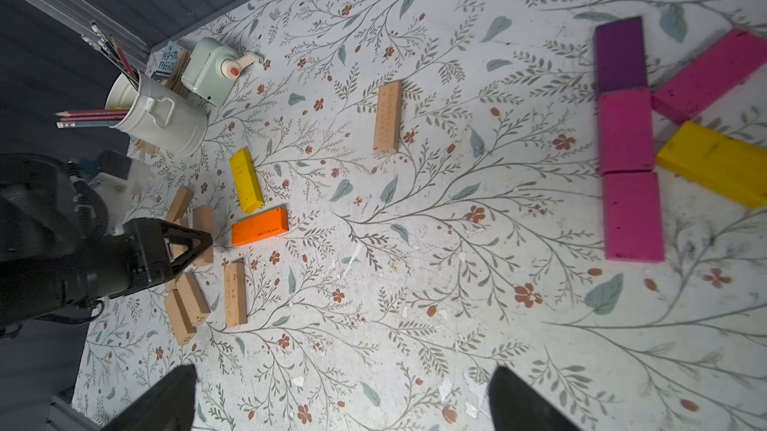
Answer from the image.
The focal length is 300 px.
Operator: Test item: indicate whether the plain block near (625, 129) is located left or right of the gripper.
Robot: right
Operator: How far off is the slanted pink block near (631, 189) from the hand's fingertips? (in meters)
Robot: 0.253
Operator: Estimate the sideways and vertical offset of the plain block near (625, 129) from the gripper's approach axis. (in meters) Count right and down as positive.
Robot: (0.214, -0.042)
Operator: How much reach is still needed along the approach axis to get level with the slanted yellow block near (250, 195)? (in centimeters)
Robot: 31.7
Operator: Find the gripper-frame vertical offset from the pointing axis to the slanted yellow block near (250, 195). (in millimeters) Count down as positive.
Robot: 73
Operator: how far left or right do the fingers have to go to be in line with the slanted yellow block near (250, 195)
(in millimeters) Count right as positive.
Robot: -134
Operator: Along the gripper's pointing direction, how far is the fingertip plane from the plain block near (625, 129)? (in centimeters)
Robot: 16.9
